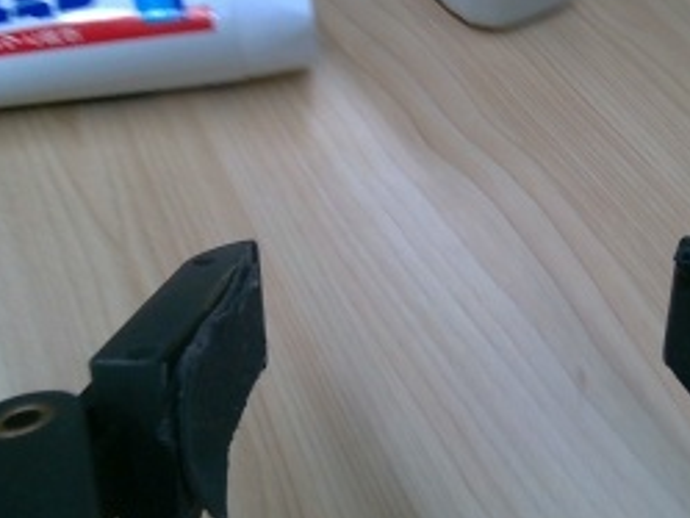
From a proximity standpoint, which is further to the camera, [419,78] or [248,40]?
[419,78]

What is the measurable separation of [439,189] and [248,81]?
0.270 ft

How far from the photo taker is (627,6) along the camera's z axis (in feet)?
0.857

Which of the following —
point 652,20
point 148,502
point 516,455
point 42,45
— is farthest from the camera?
point 652,20

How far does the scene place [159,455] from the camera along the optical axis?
0.070 metres

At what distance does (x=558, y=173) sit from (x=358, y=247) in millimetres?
80

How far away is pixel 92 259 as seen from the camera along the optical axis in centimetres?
18.9

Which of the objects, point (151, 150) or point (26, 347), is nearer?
point (26, 347)

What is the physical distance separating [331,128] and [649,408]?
14.0 cm

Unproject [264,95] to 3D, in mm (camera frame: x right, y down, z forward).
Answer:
(-29, -60, 223)

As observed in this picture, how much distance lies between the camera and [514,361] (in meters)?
0.179

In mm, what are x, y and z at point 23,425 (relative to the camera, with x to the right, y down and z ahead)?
(-34, 18, 70)

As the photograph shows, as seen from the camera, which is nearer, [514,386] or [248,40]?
[514,386]

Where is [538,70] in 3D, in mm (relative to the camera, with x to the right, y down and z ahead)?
(80, -78, 237)

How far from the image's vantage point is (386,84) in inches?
9.00

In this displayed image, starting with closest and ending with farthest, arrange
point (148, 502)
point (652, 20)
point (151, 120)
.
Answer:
point (148, 502) → point (151, 120) → point (652, 20)

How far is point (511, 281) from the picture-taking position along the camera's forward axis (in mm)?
192

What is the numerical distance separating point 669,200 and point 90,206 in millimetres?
199

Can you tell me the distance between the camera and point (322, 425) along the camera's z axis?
170 millimetres

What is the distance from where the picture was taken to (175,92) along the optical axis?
22.2cm

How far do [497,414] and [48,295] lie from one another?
0.133m

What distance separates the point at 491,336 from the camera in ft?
0.600

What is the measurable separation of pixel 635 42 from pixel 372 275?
0.549ft
